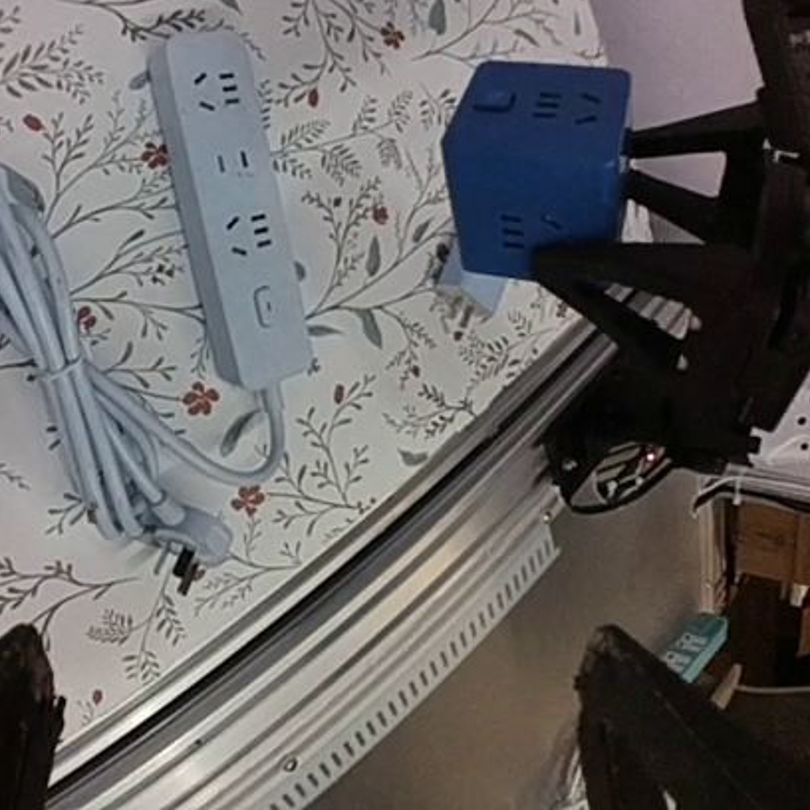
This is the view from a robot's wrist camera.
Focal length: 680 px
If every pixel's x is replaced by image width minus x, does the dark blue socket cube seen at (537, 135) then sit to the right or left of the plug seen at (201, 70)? Left
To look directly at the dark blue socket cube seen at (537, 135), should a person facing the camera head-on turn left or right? Left
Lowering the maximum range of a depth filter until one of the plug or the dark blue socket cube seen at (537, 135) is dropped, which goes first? The plug
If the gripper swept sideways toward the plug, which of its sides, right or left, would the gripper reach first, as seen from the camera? Right
